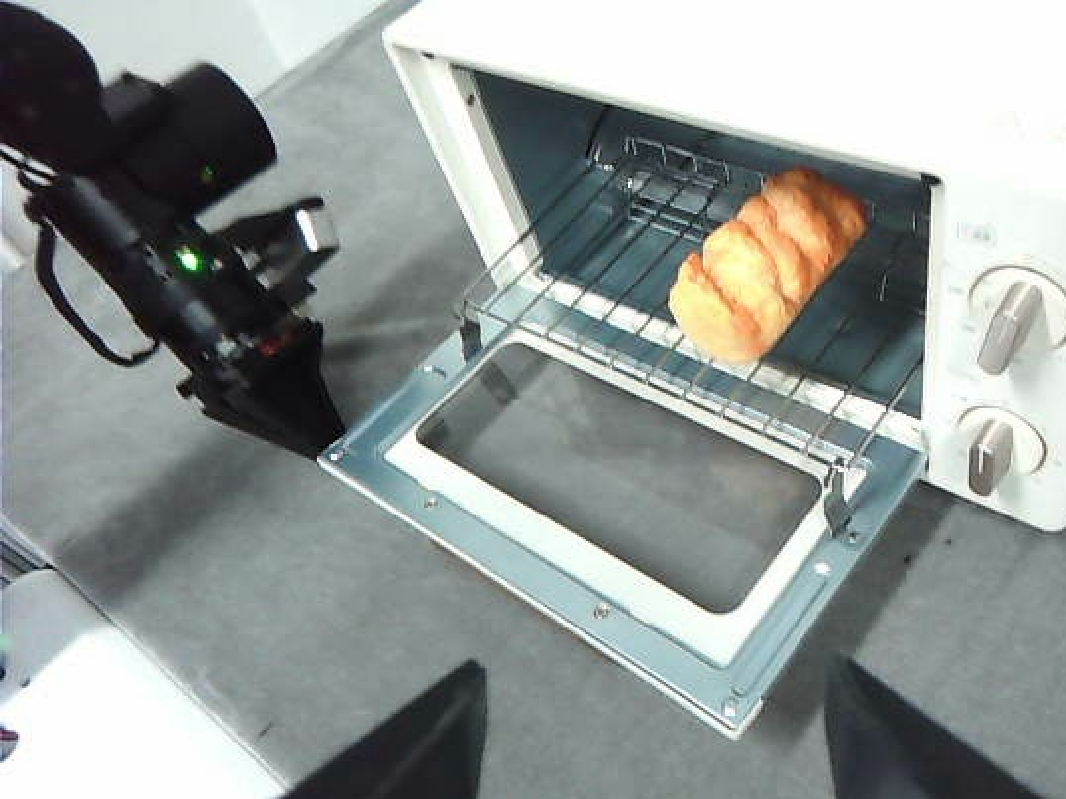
- Longest visible extent of the bread at (738, 296)? Measure in inches. Return JSON.
- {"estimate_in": 4.0}
- narrower than 3 inches, the bread at (738, 296)? Return JSON.
- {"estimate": true}
- how far is it the oven at (680, 500) to the bread at (738, 296)
Measure in inches. Return JSON.
- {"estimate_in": 5.1}
